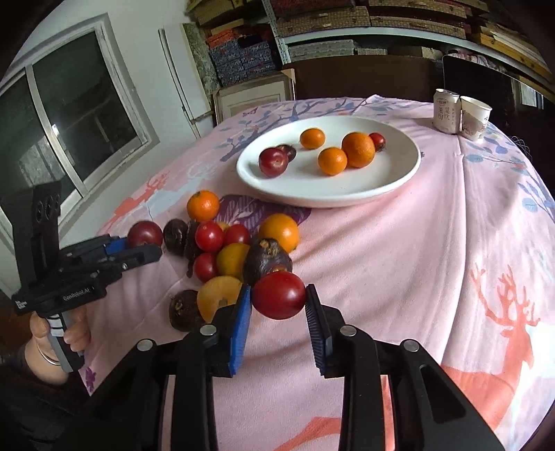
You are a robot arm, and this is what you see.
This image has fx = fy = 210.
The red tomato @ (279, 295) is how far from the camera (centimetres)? 10.6 cm
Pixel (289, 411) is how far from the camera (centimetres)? 10.5 cm
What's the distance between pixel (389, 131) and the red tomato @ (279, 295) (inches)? 12.4 in
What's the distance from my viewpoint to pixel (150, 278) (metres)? 0.229 m
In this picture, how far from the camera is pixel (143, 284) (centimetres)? 22.3 cm
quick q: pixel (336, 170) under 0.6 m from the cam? yes
